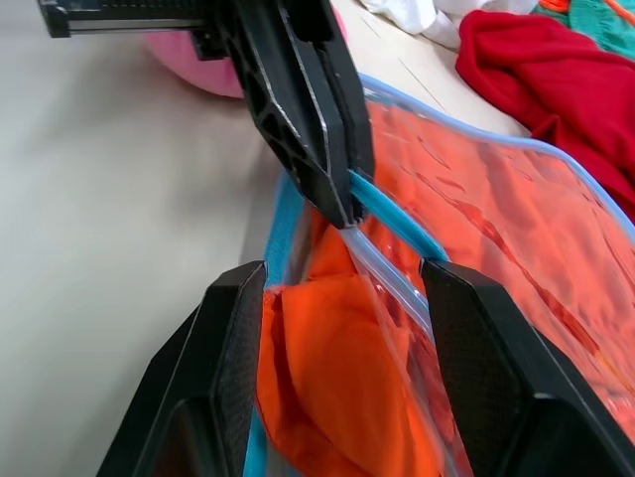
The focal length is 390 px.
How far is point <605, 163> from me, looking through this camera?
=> 12.3 inches
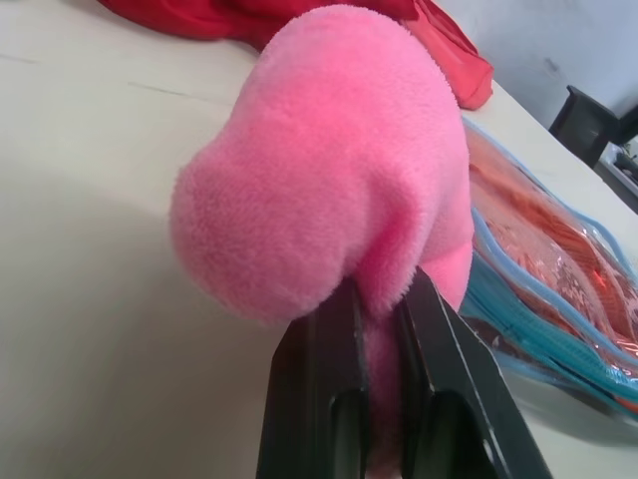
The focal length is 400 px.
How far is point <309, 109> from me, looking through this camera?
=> 2.5 inches
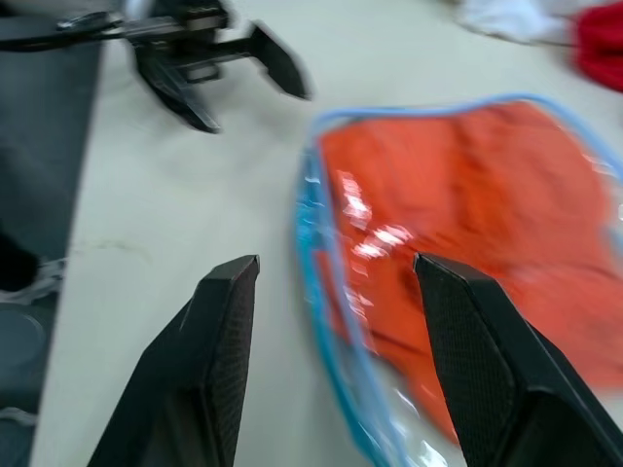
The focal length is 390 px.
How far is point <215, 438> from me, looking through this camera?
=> 2.5 inches
